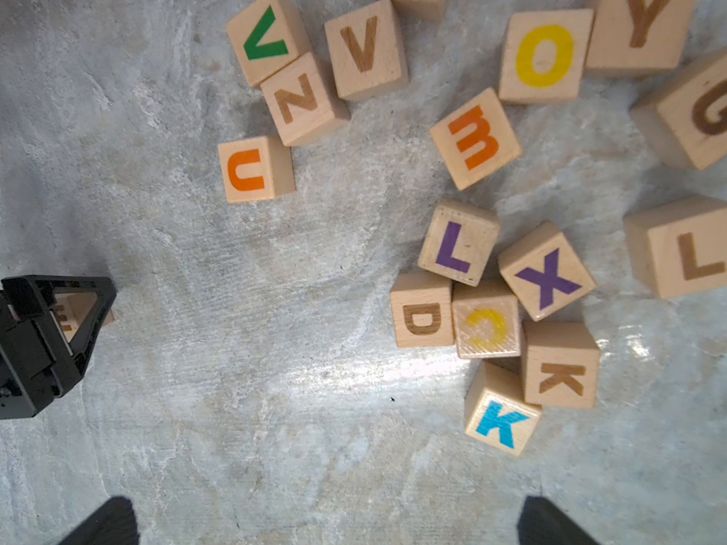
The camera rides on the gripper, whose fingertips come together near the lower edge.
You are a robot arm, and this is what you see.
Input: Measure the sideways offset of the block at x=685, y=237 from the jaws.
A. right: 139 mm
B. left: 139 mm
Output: A
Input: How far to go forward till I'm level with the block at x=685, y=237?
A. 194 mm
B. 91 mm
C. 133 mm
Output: B
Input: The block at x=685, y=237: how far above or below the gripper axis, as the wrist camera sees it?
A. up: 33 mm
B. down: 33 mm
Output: A
